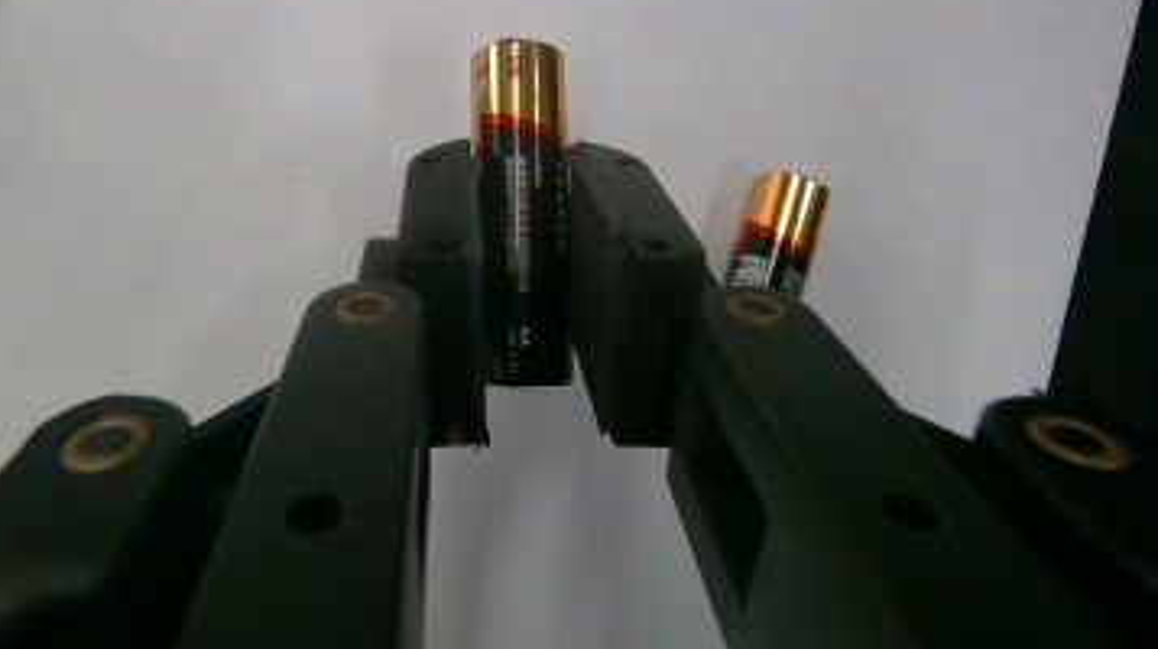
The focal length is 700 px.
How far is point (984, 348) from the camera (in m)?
0.137
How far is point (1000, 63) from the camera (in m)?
0.146
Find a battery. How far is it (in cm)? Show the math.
Location: (517, 63)
Edges: (515, 39), (529, 383)
Span in pixels = sqrt((529 - 515)^2 + (383 - 39)^2) = 344 px
Physical span ≈ 5.1 cm
Depth = focal length * physical span / span in pixels = 700 * 5.1 / 344 = 10.4 cm
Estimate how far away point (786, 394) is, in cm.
6.4
